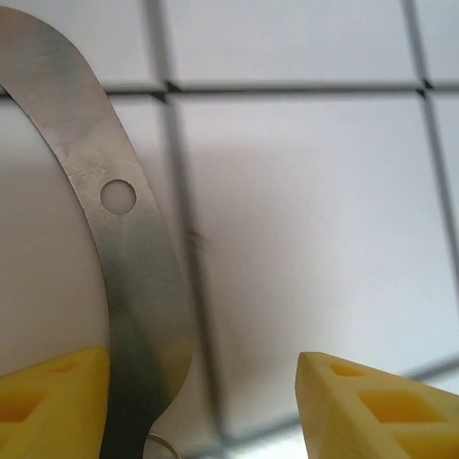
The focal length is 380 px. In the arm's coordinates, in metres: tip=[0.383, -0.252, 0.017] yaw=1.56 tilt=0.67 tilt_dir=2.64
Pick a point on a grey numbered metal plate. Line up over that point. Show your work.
Grey numbered metal plate: pixel (32, 61)
Spot straight below the gripper: (194, 363)
Gap right in the image: about -0.043 m
Gap up in the image: about 0.078 m
Image right, in the arm's axes = (cos(yaw), sin(yaw)) = (cos(1.56), sin(1.56)) = (0.011, 1.000)
Image up, in the arm's axes = (-sin(yaw), cos(yaw)) = (-1.000, 0.011)
Move = gap right * image right + gap up * image up = -0.043 * (0.011, 1.000) + 0.078 * (-1.000, 0.011) = (-0.078, -0.042) m
Goal = tip + move = (0.383, -0.252) + (-0.078, -0.042) = (0.305, -0.294) m
Length of the move = sqrt((-0.078)^2 + (-0.042)^2) = 0.089 m
Already lined up (within 0.02 m)? 0.089 >= 0.02, so no
